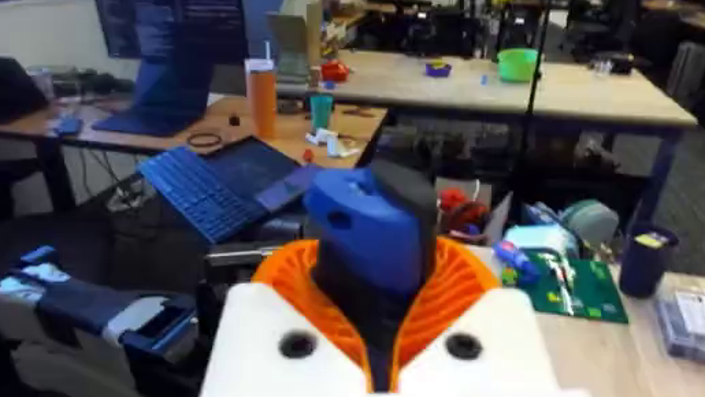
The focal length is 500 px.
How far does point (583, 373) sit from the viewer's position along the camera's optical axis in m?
0.67

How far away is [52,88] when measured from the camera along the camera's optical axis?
2.16 meters

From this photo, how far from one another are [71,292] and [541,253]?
77.7 centimetres

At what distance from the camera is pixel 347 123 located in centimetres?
186.0

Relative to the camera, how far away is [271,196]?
1095 mm

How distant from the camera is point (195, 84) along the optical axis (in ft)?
6.33

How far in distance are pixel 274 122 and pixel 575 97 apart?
1.41 metres

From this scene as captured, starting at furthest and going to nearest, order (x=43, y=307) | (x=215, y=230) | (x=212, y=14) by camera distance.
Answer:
(x=212, y=14), (x=215, y=230), (x=43, y=307)

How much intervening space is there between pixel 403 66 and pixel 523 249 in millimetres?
2081

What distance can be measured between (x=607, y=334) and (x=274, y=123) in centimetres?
127.2

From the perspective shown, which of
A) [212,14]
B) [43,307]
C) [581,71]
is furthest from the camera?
[581,71]

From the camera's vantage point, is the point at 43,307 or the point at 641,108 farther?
the point at 641,108

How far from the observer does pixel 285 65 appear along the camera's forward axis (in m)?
2.42

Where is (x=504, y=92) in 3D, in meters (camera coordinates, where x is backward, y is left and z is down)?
(-2.317, -0.707, -0.494)

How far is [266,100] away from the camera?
1.67 metres

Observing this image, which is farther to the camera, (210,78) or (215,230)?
(210,78)

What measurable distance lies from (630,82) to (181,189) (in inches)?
94.60

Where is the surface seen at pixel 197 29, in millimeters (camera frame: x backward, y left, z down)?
(-1841, 560, -614)

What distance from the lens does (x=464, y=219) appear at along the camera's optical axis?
47.91 inches

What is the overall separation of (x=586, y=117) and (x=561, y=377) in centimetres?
167.5

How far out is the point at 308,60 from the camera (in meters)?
2.39

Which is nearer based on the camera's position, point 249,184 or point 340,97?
point 249,184

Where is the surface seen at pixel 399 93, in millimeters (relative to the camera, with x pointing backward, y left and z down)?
(-2270, -212, -475)
